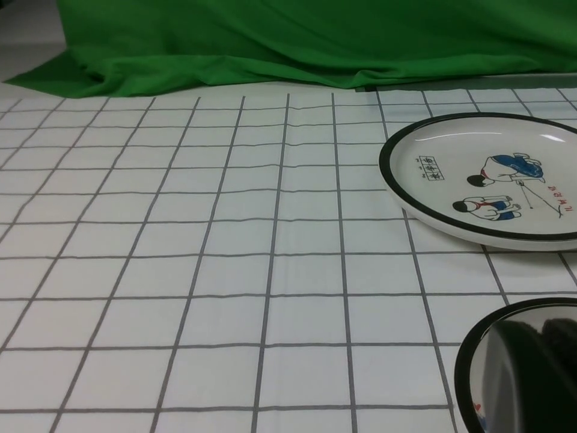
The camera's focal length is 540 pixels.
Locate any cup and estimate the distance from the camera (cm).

I can't find the cup in this picture.

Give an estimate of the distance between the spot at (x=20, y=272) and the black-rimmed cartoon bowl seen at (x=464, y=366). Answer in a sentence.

Measured point to point, the spot at (x=20, y=272) and the black-rimmed cartoon bowl seen at (x=464, y=366) are 28.0 centimeters apart.

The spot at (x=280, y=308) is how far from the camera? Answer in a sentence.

The range from the camera to the spot at (x=280, y=308) is 31.6 centimeters.

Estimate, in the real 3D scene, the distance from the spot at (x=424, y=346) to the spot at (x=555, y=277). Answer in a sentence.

The distance of the spot at (x=424, y=346) from the spot at (x=555, y=277) is about 10.5 centimeters.

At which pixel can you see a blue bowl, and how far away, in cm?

I don't see a blue bowl.

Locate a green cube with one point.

I can't answer that: there isn't a green cube in the photo.

